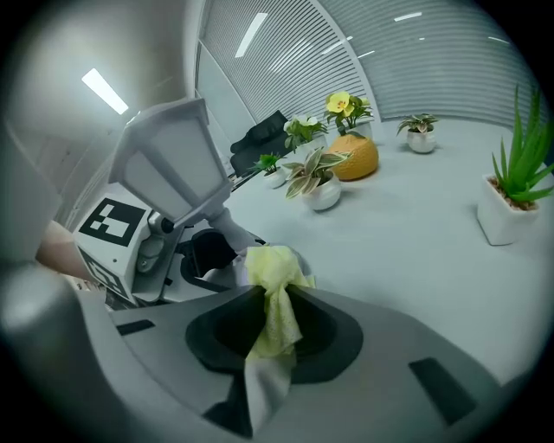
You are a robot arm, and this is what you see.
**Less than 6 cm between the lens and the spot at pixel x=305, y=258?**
No

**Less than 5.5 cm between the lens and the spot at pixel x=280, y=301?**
No

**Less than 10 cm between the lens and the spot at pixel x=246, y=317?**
Yes

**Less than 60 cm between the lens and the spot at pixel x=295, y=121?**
Yes

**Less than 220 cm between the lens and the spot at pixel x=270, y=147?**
Yes

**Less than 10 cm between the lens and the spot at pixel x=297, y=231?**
No

